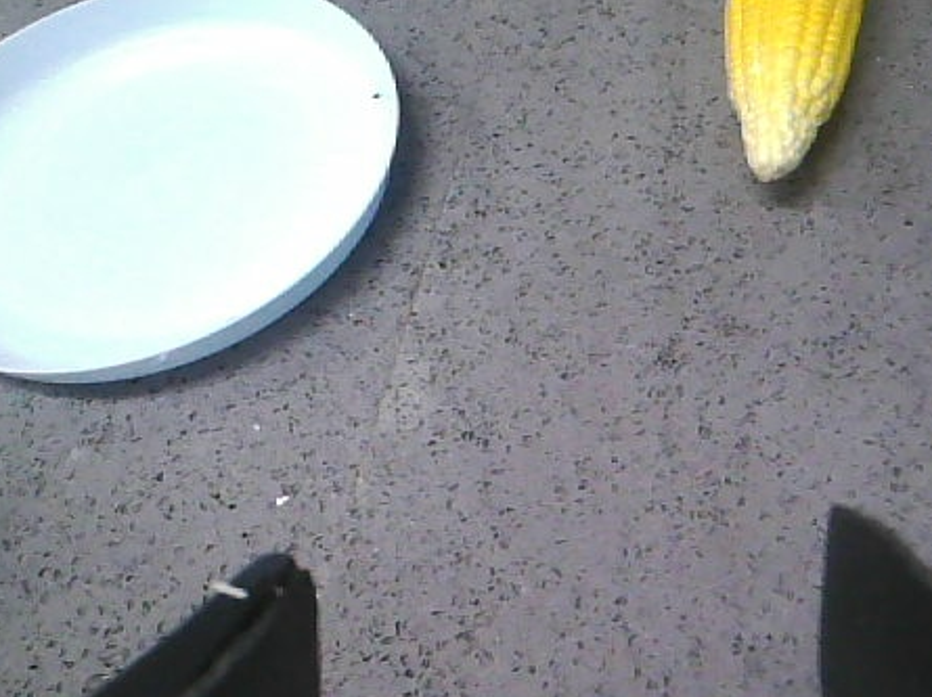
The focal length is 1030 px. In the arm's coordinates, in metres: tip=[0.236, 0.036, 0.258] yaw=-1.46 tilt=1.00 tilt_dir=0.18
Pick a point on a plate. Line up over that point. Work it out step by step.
Plate: at (145, 170)
Where the gripper would land: below the picture
Gap right in the picture: about -0.170 m
Gap up in the picture: about 0.234 m
Picture right, in the arm's axes = (cos(yaw), sin(yaw)) = (cos(-1.46), sin(-1.46)) = (0.111, -0.994)
Picture up, in the arm's axes = (-sin(yaw), cos(yaw)) = (0.994, 0.111)
Move = gap right * picture right + gap up * picture up = -0.170 * (0.111, -0.994) + 0.234 * (0.994, 0.111) = (0.214, 0.195) m
Target = tip + move = (0.236, 0.036) + (0.214, 0.195) = (0.450, 0.231) m
Length of the move = sqrt(0.214^2 + 0.195^2) = 0.290 m
Lined up before moving (within 0.02 m)? 0.290 >= 0.02, so no
